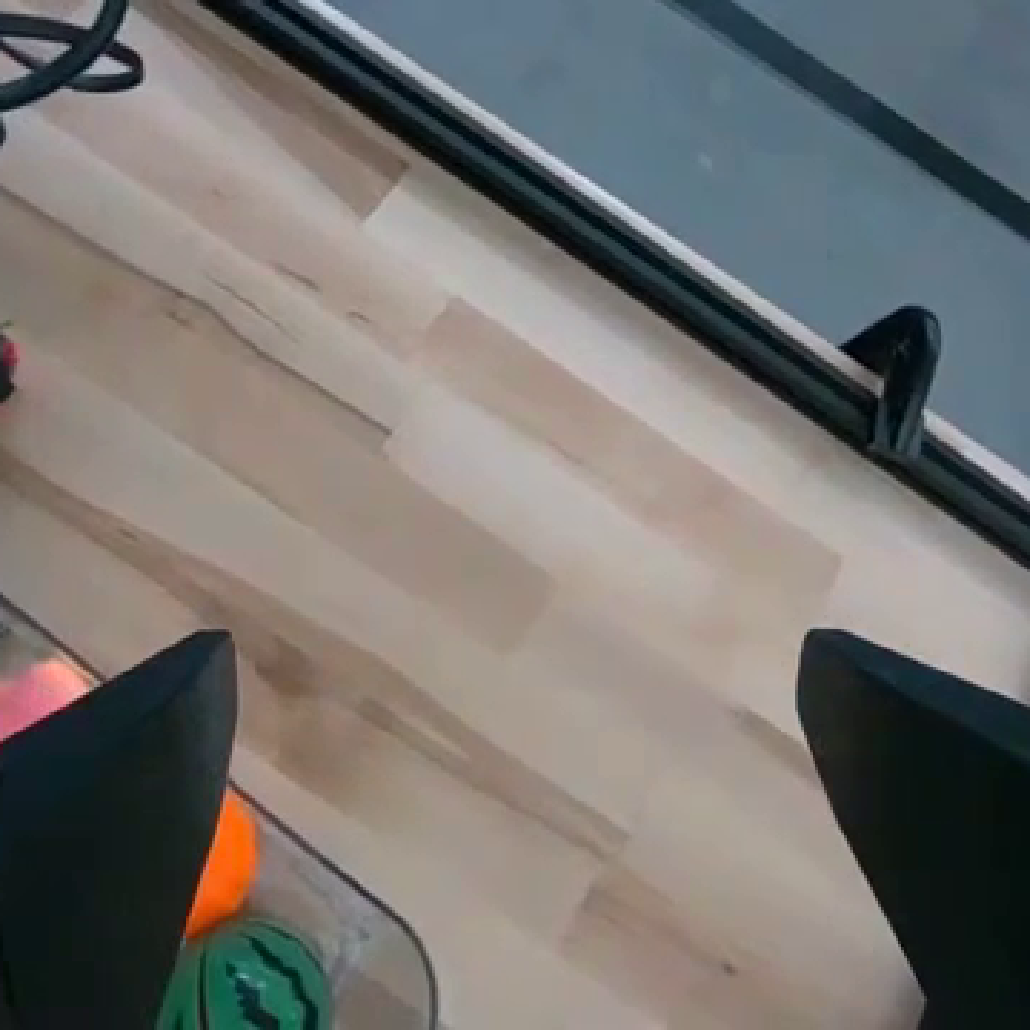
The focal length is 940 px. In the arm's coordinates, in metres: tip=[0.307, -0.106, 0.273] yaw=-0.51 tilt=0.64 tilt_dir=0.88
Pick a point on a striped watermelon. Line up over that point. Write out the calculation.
Striped watermelon: at (247, 985)
Where the gripper would land: (389, 741)
Offset right in the picture ~ -0.048 m
Offset up in the picture ~ -0.080 m
Picture right, in the arm's axes = (cos(yaw), sin(yaw)) = (cos(-0.51), sin(-0.51)) = (0.873, -0.488)
Picture up, in the arm's axes = (-sin(yaw), cos(yaw)) = (0.488, 0.873)
Move = offset right * picture right + offset up * picture up = -0.048 * (0.873, -0.488) + (-0.080) * (0.488, 0.873) = (-0.081, -0.046) m
Target = tip + move = (0.307, -0.106) + (-0.081, -0.046) = (0.226, -0.152) m
Length of the move = sqrt((-0.081)**2 + (-0.046)**2) = 0.093 m
Already lined up (within 0.02 m)? 0.093 >= 0.02, so no
